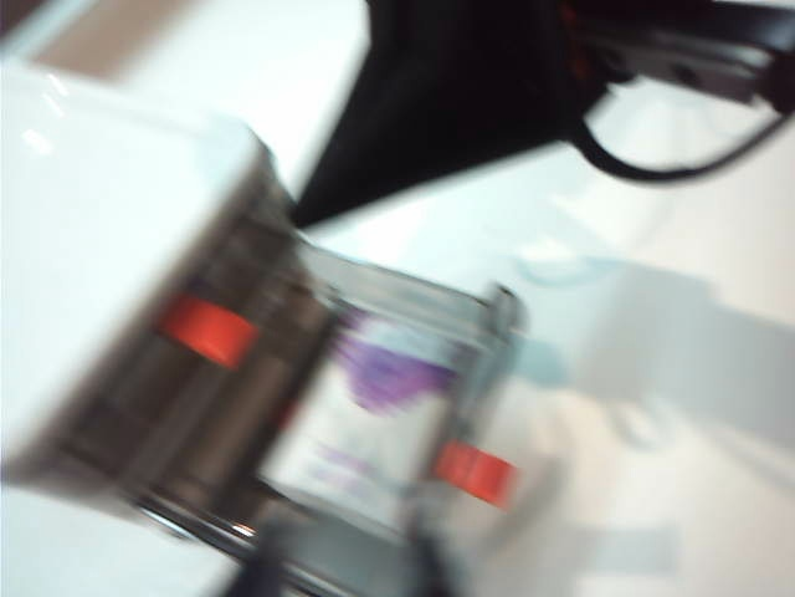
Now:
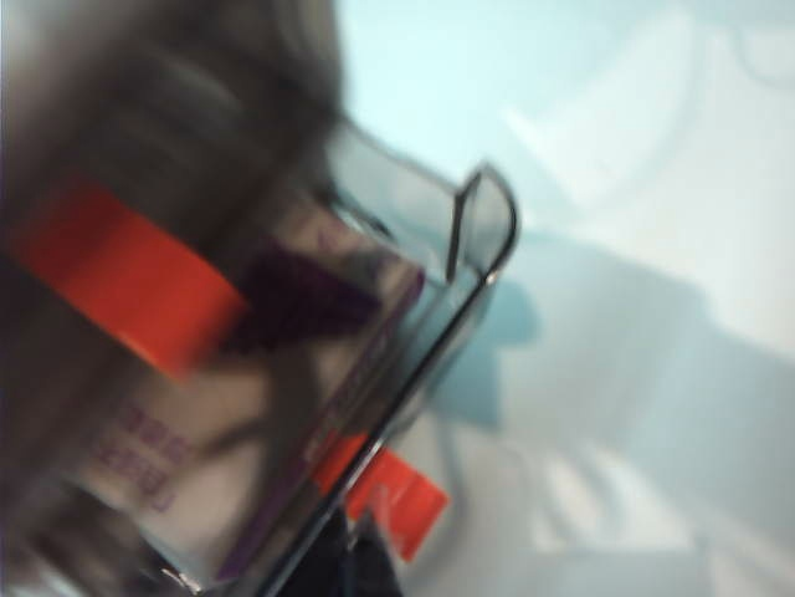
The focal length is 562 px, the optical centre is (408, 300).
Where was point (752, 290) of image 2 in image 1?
[584, 284]
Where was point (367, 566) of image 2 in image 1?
on the gripper
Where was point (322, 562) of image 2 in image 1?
on the gripper
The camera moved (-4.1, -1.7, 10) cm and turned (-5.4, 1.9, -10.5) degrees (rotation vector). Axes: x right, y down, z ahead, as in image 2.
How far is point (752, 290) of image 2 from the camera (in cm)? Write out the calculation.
Same point in image 1: (584, 284)
Lens distortion: small
Without the rotation = (584, 284) rotated by (5.4, -1.9, 10.5) degrees = (569, 262)
Parallax in x = 569 - 752 = -183 px
Pixels from centre = 569 - 408 = 161 px
Depth = (focal length × move right - pixels from centre × move ahead) / parallax = (562 × (-4.1) - 161 × 10) / (-183) = (-2304.2 - 1610) / (-183) = -3914.2 / (-183) = 21.4 cm
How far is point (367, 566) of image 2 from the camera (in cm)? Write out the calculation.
Same point in image 1: it moves with the camera, so can't triangulate
Depth by eye ≈ 8.0 cm
